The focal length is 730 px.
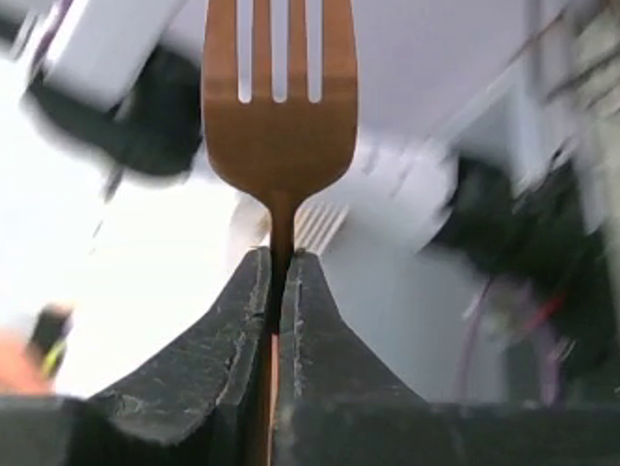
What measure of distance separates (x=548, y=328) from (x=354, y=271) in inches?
16.57

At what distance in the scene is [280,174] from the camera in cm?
13.3

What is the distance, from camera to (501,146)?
80.6cm

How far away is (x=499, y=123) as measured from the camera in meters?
0.823

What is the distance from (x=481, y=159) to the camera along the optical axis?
23.98 inches

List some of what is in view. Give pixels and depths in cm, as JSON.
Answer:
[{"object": "fork", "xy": [280, 138], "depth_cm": 13.1}]

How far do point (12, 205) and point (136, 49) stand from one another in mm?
2562

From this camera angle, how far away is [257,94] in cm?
12.8

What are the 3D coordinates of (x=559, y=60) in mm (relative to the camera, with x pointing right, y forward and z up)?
(263, 760, 182)

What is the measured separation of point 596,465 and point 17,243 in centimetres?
297.8

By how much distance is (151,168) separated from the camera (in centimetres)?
53.0

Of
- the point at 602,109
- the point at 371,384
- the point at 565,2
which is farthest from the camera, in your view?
the point at 565,2

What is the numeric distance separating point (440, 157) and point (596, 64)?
23.5 cm

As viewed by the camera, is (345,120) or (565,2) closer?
(345,120)

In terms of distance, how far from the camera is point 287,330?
0.101 m

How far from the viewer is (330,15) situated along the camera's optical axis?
13.3 centimetres

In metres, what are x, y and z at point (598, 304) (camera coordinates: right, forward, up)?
(0.232, 0.595, -0.057)

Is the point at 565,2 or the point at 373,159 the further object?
the point at 565,2
